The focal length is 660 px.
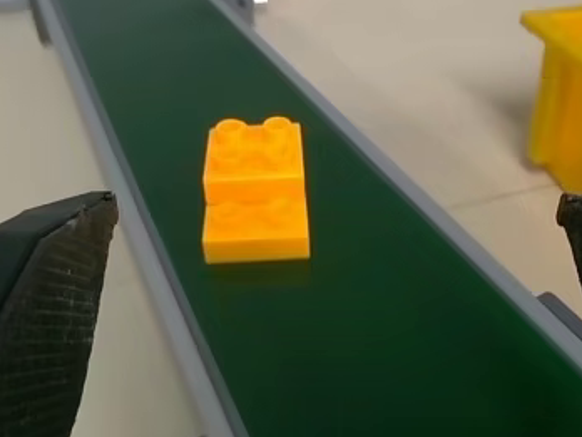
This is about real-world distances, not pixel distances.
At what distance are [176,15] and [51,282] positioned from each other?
291 millimetres

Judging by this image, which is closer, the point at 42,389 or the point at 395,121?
the point at 42,389

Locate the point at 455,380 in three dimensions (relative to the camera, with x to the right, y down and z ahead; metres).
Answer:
(0.036, 0.036, 0.151)

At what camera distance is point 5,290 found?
0.068m

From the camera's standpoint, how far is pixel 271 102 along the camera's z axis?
0.852 ft

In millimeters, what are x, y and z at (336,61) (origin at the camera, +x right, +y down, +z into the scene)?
(31, -110, 455)

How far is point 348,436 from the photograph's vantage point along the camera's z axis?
0.462 feet

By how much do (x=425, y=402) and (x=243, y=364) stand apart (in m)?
0.042

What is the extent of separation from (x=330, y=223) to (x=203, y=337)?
5.5cm

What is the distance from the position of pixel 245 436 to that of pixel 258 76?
0.175 metres

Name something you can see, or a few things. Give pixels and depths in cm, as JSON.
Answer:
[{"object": "block", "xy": [256, 188], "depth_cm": 18.6}]

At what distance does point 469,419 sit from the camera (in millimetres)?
143

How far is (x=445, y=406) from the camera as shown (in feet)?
0.477

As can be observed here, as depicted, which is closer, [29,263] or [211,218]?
[29,263]

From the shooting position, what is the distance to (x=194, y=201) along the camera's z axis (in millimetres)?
210

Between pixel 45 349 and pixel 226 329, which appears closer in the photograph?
pixel 45 349

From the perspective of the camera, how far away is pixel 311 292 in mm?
175

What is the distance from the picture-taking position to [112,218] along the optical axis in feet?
0.348
